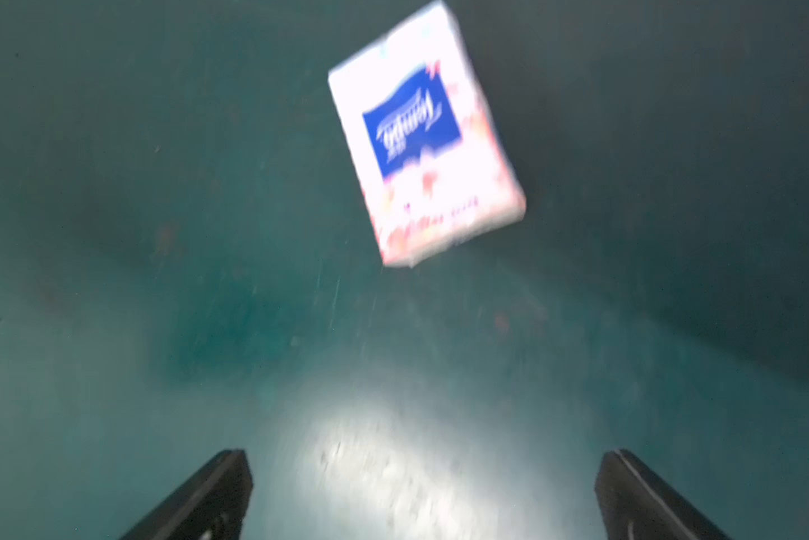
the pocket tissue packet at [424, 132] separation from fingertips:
0.10 m.
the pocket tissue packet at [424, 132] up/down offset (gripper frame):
Up 0.07 m.
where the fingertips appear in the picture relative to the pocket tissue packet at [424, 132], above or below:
Below.
